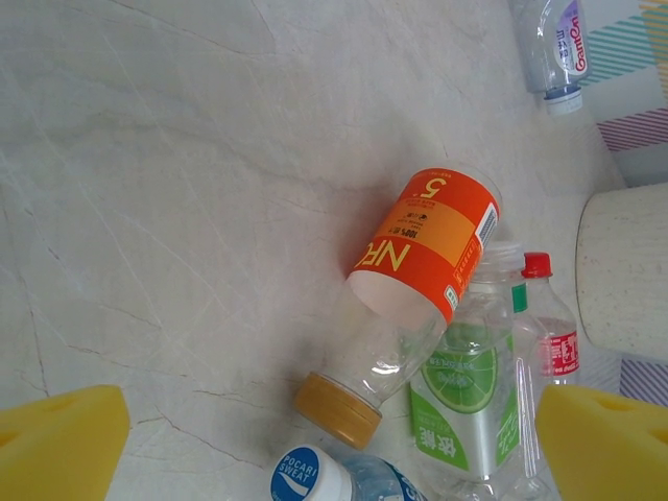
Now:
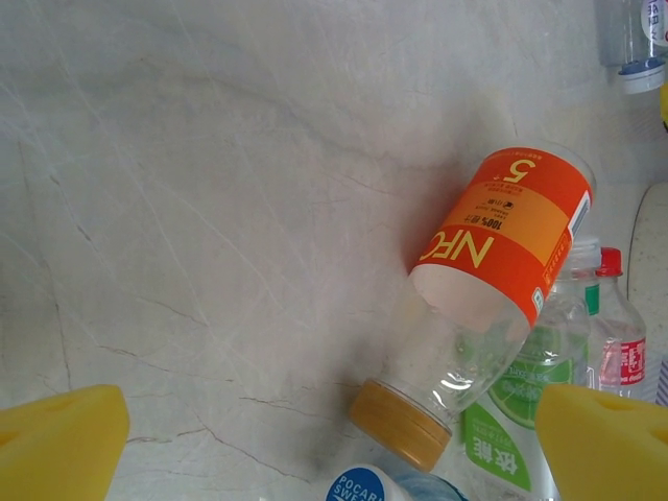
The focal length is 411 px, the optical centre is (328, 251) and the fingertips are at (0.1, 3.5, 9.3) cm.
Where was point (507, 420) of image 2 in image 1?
[444, 407]
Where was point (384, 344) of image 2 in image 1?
[324, 342]
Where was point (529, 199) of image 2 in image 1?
[440, 211]
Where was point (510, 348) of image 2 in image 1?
[428, 337]
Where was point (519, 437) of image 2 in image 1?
[455, 422]
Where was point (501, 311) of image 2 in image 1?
[419, 307]
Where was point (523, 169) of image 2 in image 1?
[436, 186]
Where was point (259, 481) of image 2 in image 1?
[214, 465]
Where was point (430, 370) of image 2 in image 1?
[360, 360]
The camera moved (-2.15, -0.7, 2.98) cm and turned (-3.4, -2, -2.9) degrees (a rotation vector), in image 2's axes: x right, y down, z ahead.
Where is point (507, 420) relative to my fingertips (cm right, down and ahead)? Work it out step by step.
In image 1: (444, 407)
Lens distortion: small
Corrected for the turn = (444, 407) rotated by (3.4, 2, 2.9) degrees = (450, 387)
Shift in x = 450 - 507 = -57 px
Pixels from centre = 450 - 328 = 122 px
Depth = (focal length · move right - pixels from centre · move ahead) / shift = (411 · (-2.15) - 122 · 2.98) / (-57) = (-883.65 - 363.56) / (-57) = -1247.21 / (-57) = 21.9 cm
Right of the camera ≈ 9.7 cm
Down from the camera ≈ 9.1 cm
Offset = (right, down, depth) - fingertips = (9.7, 9.1, 21.9) - (0.1, 3.5, 9.3) = (9.6, 5.6, 12.6) cm
Between the fingers? no
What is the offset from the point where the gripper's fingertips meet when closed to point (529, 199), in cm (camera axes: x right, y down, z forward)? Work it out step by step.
In image 1: (440, 211)
Lens distortion: small
Corrected for the turn = (440, 211) rotated by (3.4, 2, 2.9) degrees = (459, 192)
Shift in x = 459 - 529 = -70 px
Pixels from centre = 459 - 328 = 131 px
Depth = (focal length · move right - pixels from centre · move ahead) / shift = (411 · (-2.15) - 131 · 2.98) / (-70) = (-883.65 - 390.38) / (-70) = -1274.03 / (-70) = 18.2 cm
Right of the camera = (x - centre x) · depth / focal length = (529 - 328) · 18.2 / 411 = 8.9 cm
Down from the camera = (y - centre y) · depth / focal length = (199 - 251) · 18.2 / 411 = -2.3 cm
Offset = (right, down, depth) - fingertips = (8.9, -2.3, 18.2) - (0.1, 3.5, 9.3) = (8.8, -5.8, 8.9) cm
Between the fingers? no
